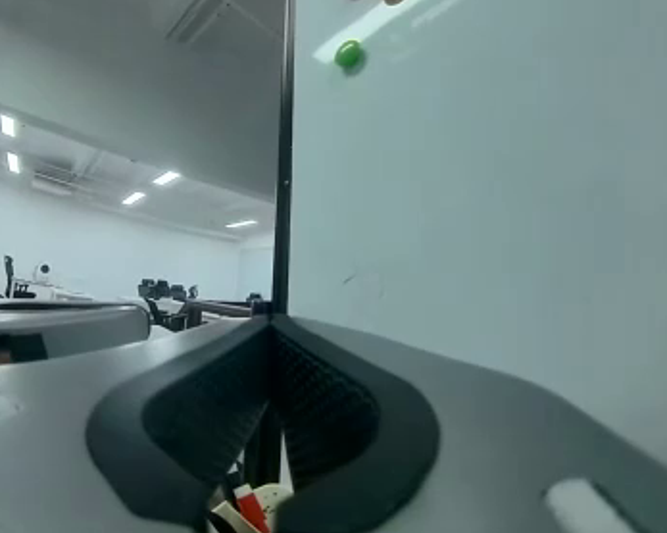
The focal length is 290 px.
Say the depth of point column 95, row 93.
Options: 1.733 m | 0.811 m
1.733 m

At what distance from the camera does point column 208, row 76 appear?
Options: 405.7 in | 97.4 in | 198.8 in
97.4 in

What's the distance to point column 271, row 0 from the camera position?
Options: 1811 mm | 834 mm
1811 mm

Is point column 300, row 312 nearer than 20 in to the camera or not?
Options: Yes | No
Yes

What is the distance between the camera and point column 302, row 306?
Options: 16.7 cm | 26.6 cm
26.6 cm

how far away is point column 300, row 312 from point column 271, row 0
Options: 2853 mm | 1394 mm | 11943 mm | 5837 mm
2853 mm

